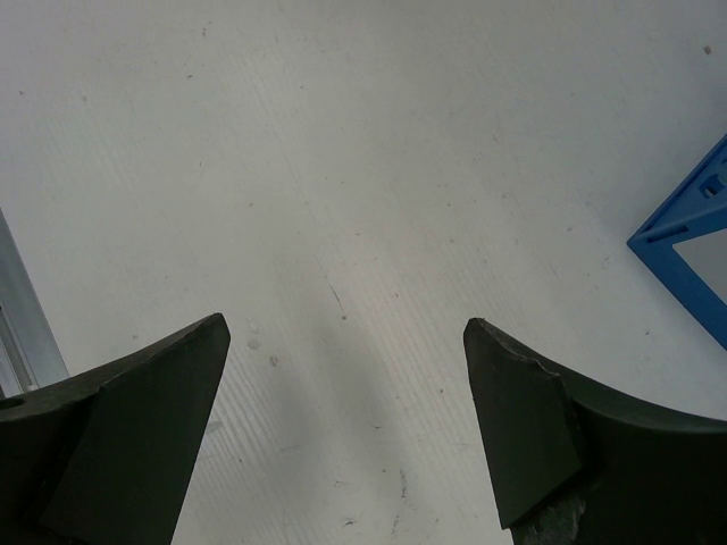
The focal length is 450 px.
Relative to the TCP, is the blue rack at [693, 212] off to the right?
yes
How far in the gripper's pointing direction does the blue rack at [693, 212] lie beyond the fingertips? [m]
about 0.111 m
